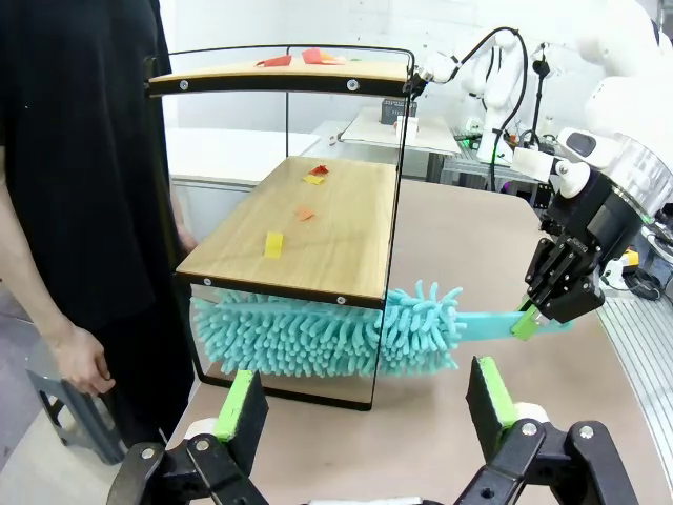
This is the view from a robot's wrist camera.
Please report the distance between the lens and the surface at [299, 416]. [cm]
39.6

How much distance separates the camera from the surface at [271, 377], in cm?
44.3

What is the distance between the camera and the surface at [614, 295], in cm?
84.1

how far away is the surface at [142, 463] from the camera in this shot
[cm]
8.4

